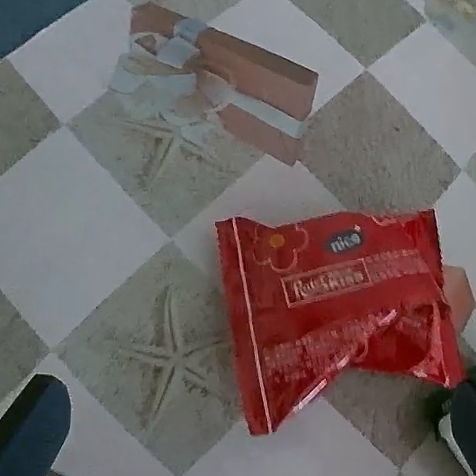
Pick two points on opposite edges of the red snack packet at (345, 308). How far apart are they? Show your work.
Actual size ~ 7.3 cm
Endpoints: (231, 329), (443, 291)
Apparent size = sqrt((443 - 231)**2 + (329 - 291)**2) = 215 px
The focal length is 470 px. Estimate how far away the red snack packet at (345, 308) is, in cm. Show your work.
Depth = focal length * actual size / apparent size = 470 * 7.3 / 215 = 16.0 cm
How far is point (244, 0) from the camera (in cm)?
20.9
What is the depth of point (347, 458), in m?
0.173
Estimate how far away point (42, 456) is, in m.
0.086
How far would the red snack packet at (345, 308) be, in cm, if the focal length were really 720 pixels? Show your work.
Depth = focal length * actual size / apparent size = 720 * 7.3 / 215 = 24.4 cm
